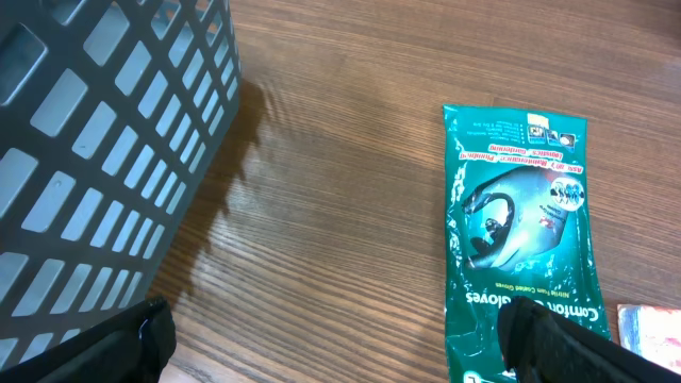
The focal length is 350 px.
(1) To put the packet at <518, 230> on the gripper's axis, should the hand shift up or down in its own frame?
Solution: down
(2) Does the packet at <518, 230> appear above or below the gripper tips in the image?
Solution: above
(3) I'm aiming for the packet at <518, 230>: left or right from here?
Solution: right
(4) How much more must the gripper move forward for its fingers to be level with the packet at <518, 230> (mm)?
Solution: 185 mm
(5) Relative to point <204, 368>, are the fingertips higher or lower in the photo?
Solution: higher
